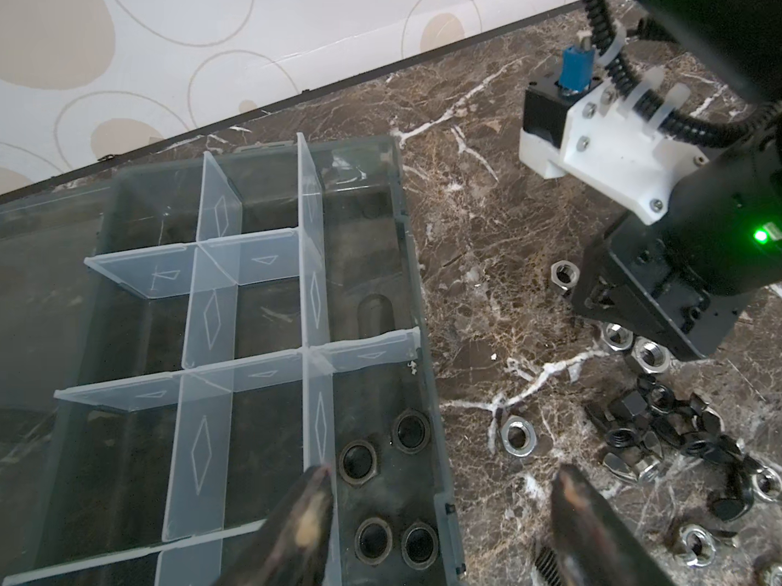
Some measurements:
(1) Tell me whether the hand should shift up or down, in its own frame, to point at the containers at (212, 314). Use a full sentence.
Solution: To aim directly at the containers at (212, 314), the end effector must shift, in its own frame, down.
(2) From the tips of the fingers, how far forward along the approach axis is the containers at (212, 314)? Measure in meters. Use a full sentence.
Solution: For the fingertips to be even with the containers at (212, 314), the arm must advance 0.130 meters.
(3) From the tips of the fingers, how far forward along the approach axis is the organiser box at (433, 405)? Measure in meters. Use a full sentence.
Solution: For the fingertips to be even with the organiser box at (433, 405), the arm must advance 0.084 meters.
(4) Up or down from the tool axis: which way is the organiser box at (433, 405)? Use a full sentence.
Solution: In the gripper's frame, pointing straight at the organiser box at (433, 405) requires the gripper to move down.
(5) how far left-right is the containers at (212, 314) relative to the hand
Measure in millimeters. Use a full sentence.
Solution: Taken left-right from the claw, the containers at (212, 314) is located 140 millimeters to the left.
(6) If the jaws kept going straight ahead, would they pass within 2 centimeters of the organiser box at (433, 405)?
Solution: No
